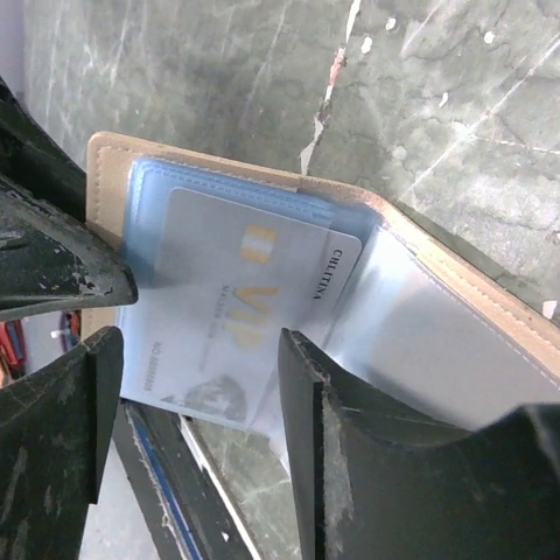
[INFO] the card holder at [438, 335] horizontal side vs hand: right
